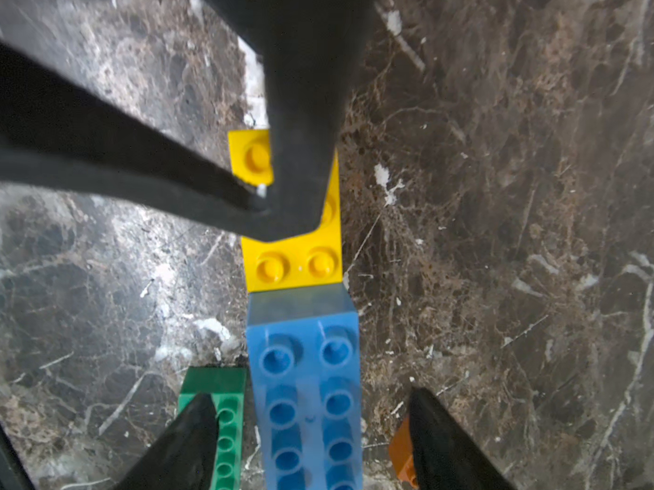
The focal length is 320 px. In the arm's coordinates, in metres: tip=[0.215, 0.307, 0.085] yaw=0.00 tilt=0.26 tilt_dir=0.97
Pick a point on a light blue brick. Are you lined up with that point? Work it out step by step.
Light blue brick: at (302, 322)
Going straight down, the gripper lands at: (313, 410)
Gap right in the image ~ -0.003 m
Gap up in the image ~ 0.028 m
Image right, in the arm's axes = (cos(yaw), sin(yaw)) = (cos(0.00), sin(0.00)) = (1.000, 0.000)
Image up, in the arm's axes = (-sin(yaw), cos(yaw)) = (0.000, 1.000)
Move = gap right * image right + gap up * image up = -0.003 * (1.000, 0.000) + 0.028 * (0.000, 1.000) = (-0.003, 0.028) m
New position = tip + move = (0.215, 0.307) + (-0.003, 0.028) = (0.212, 0.335) m
Distance to move = sqrt((-0.003)**2 + 0.028**2) = 0.028 m
Lined up (within 0.02 m)? 0.028 >= 0.02, so no
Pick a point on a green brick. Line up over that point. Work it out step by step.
Green brick: at (221, 381)
Going straight down, the gripper lands at: (313, 410)
Gap right in the image ~ -0.038 m
Gap up in the image ~ -0.039 m (measured in the arm's xy plane; from this camera angle, the point appears above the landing spot)
Image right, in the arm's axes = (cos(yaw), sin(yaw)) = (cos(0.00), sin(0.00)) = (1.000, 0.000)
Image up, in the arm's axes = (-sin(yaw), cos(yaw)) = (0.000, 1.000)
Move = gap right * image right + gap up * image up = -0.038 * (1.000, 0.000) + (-0.039) * (0.000, 1.000) = (-0.038, -0.039) m
New position = tip + move = (0.215, 0.307) + (-0.038, -0.039) = (0.177, 0.268) m
Distance to move = sqrt((-0.038)**2 + (-0.039)**2) = 0.054 m
Already lined up (within 0.02 m)? 0.054 >= 0.02, so no
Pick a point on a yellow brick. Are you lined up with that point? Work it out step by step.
Yellow brick: at (302, 260)
Going straight down, the gripper lands at: (313, 410)
Gap right in the image ~ -0.001 m
Gap up in the image ~ 0.039 m
Image right, in the arm's axes = (cos(yaw), sin(yaw)) = (cos(0.00), sin(0.00)) = (1.000, 0.000)
Image up, in the arm's axes = (-sin(yaw), cos(yaw)) = (0.000, 1.000)
Move = gap right * image right + gap up * image up = -0.001 * (1.000, 0.000) + 0.039 * (0.000, 1.000) = (-0.001, 0.039) m
New position = tip + move = (0.215, 0.307) + (-0.001, 0.039) = (0.214, 0.346) m
Distance to move = sqrt((-0.001)**2 + 0.039**2) = 0.039 m
Lined up (within 0.02 m)? 0.039 >= 0.02, so no
